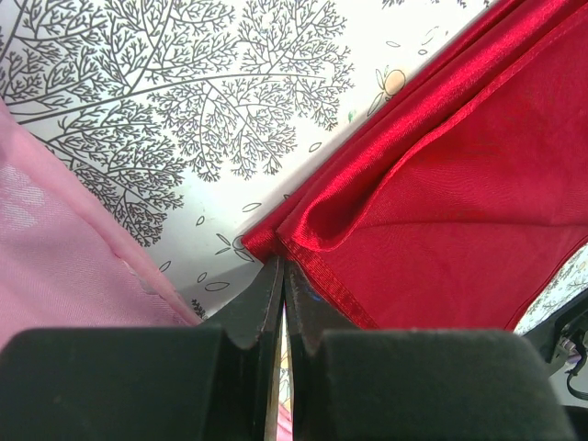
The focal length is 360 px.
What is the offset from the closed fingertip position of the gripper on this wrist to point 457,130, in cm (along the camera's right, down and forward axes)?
(7.8, -6.0, 1.2)

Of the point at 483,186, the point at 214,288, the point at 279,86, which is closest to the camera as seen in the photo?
the point at 279,86

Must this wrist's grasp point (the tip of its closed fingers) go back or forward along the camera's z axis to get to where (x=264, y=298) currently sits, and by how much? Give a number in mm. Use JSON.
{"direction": "back", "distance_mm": 52}

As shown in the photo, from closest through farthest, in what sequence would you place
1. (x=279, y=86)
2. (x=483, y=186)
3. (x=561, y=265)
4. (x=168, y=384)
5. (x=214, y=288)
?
(x=168, y=384)
(x=279, y=86)
(x=214, y=288)
(x=483, y=186)
(x=561, y=265)

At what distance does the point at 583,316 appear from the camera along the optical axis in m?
0.370

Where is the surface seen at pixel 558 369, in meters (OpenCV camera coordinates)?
(0.317, 0.170, 0.416)

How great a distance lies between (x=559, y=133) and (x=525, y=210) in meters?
0.046

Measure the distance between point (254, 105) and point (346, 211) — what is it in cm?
5.8

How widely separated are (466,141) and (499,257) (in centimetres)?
10.7

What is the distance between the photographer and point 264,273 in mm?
122

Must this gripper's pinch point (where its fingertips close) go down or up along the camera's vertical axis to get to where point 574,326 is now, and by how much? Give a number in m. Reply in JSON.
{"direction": "down", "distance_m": 0.088}

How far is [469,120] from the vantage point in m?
0.162

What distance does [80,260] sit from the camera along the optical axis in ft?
0.322

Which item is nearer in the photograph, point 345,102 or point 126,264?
point 126,264

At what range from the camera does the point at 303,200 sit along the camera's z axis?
13.8cm

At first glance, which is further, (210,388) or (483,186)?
(483,186)

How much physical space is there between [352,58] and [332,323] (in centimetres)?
9.4

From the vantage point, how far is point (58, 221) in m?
0.091

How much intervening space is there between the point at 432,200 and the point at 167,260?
12.3cm

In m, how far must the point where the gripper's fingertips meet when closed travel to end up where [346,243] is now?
0.033

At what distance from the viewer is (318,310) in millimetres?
90

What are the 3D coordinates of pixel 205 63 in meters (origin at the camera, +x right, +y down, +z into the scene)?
(-0.024, -0.047, 0.106)

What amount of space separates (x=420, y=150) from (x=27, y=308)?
0.151 meters

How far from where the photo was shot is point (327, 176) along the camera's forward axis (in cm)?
13.8

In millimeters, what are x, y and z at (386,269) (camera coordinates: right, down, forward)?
(51, 24, 186)

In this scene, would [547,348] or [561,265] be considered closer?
[561,265]

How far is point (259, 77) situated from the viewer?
11.5cm
